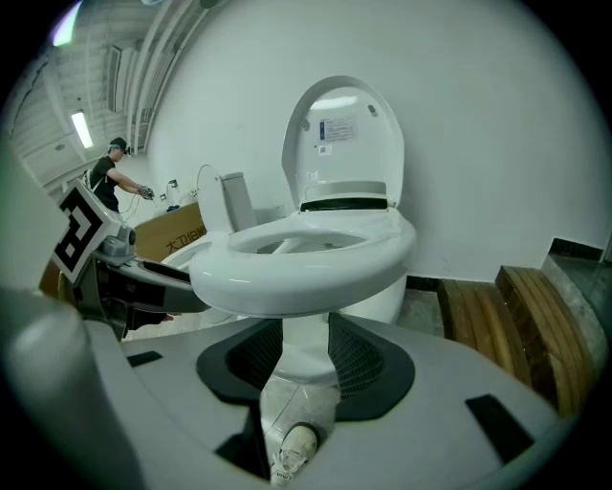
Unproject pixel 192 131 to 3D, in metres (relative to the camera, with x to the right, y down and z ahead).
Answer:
(-1.105, -1.109, 0.993)

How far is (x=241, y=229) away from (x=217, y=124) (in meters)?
0.91

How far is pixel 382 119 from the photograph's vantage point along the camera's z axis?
1.204ft

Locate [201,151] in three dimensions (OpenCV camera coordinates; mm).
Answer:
(-954, -851, 1035)

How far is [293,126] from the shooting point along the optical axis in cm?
48.4

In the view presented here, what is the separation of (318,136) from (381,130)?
23.3 centimetres

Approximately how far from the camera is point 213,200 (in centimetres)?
68.7

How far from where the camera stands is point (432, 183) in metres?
0.43

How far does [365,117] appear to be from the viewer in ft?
1.29

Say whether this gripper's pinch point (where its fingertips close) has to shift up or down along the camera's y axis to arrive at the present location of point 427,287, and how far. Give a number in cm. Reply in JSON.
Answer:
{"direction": "down", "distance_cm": 18.3}

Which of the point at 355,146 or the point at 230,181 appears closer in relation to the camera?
the point at 355,146

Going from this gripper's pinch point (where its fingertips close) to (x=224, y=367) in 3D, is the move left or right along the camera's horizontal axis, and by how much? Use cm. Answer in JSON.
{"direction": "left", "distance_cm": 2.5}

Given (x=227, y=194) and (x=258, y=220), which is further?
(x=258, y=220)

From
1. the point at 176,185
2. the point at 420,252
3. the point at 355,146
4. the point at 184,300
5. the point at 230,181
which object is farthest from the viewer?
the point at 176,185

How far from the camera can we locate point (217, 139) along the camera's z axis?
34.61 inches

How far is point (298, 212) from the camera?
0.53 metres

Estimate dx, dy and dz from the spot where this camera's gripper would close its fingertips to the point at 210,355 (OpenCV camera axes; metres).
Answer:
(-0.034, -0.003, -0.059)

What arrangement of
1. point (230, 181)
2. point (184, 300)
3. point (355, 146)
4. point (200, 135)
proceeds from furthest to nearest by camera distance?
point (200, 135), point (230, 181), point (355, 146), point (184, 300)

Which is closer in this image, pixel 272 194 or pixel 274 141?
pixel 274 141

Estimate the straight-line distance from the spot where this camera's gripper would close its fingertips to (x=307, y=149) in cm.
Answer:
59.6

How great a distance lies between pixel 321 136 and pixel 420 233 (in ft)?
1.93

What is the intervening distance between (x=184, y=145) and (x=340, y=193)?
73.95 inches

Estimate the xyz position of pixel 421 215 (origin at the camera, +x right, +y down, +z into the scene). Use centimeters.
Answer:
(50.0, -11.7, 51.0)

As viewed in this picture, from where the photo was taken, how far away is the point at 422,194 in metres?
0.47

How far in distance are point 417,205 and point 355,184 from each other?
296 mm

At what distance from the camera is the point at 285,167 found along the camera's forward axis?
0.52 metres

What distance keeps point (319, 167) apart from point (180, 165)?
6.424ft
